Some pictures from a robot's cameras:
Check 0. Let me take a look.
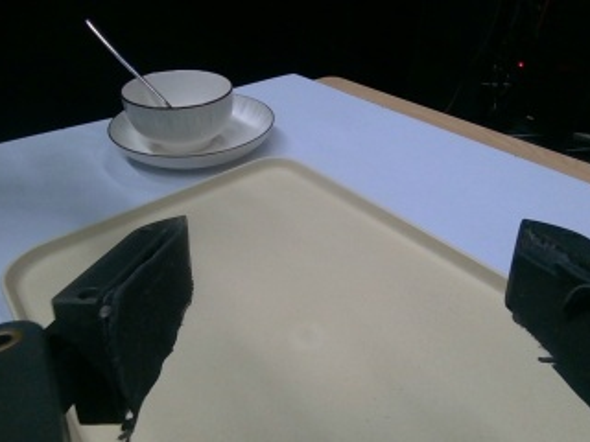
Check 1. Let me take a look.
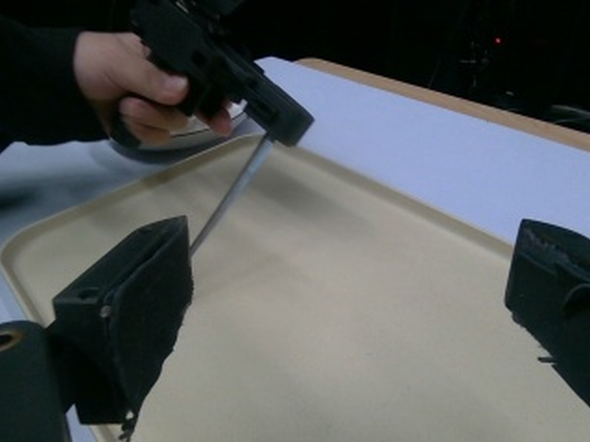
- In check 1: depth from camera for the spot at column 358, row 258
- It's 11.4 inches away.
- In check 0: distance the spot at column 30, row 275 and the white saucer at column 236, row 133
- About 10.1 inches apart.
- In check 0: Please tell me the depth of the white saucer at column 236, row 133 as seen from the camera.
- About 18.5 inches from the camera.
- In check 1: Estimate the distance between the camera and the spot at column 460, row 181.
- That's 14.5 inches.
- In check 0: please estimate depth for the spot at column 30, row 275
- Roughly 11.6 inches from the viewpoint.
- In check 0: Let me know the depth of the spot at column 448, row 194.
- Looks like 15.2 inches.
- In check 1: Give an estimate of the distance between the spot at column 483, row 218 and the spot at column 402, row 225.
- I'd say 2.8 inches.
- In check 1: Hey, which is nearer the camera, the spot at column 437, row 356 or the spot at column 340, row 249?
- The spot at column 437, row 356.
